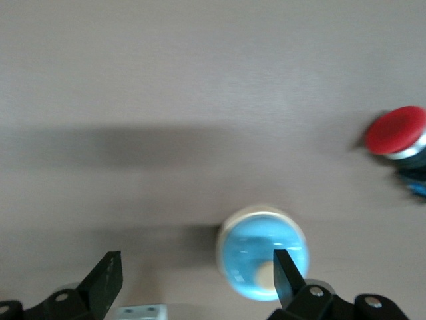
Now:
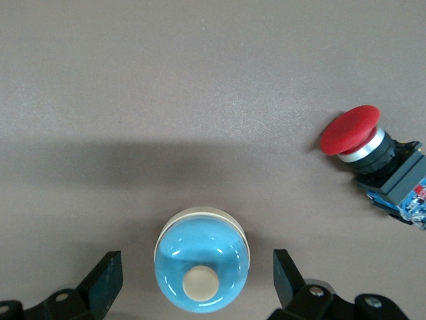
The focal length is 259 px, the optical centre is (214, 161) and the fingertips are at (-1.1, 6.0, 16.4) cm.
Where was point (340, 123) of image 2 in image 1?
[387, 123]
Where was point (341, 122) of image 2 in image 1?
[388, 122]
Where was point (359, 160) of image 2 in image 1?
[407, 158]
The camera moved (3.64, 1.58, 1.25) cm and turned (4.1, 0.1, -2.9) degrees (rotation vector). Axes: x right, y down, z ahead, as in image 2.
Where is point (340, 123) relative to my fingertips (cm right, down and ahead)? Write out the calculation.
Same point in image 1: (387, 123)
Lens distortion: small
Corrected for the turn = (387, 123) rotated by (-4.1, -0.1, 2.9) degrees = (386, 150)
Shift in x = 386 - 340 = 46 px
Pixels from centre = 386 - 214 = 172 px
Depth = (focal length * move right - pixels from centre * move ahead) / shift = (259 * 3.64 - 172 * 1.25) / 46 = (942.76 - 215) / 46 = 727.76 / 46 = 15.8 cm
Right of the camera = (x - centre x) * depth / focal length = (340 - 214) * 15.8 / 259 = 7.7 cm
Down from the camera = (y - centre y) * depth / focal length = (123 - 161) * 15.8 / 259 = -2.3 cm
Offset = (right, down, depth) - fingertips = (7.7, -2.3, 15.8) - (-1.1, 6.0, 16.4) = (8.8, -8.3, -0.6) cm
Would closing now pinch that exact spot? no
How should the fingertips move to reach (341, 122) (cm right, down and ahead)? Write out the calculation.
Same point in image 1: (388, 122)
Lens distortion: small
Corrected for the turn = (388, 122) rotated by (-4.1, -0.1, 2.9) degrees = (387, 150)
Shift in x = 387 - 341 = 46 px
Pixels from centre = 387 - 214 = 173 px
Depth = (focal length * move right - pixels from centre * move ahead) / shift = (259 * 3.64 - 173 * 1.25) / 46 = (942.76 - 216.25) / 46 = 726.51 / 46 = 15.8 cm
Right of the camera = (x - centre x) * depth / focal length = (341 - 214) * 15.8 / 259 = 7.7 cm
Down from the camera = (y - centre y) * depth / focal length = (122 - 161) * 15.8 / 259 = -2.4 cm
Offset = (right, down, depth) - fingertips = (7.7, -2.4, 15.8) - (-1.1, 6.0, 16.4) = (8.8, -8.4, -0.6) cm
Would closing now pinch that exact spot? no
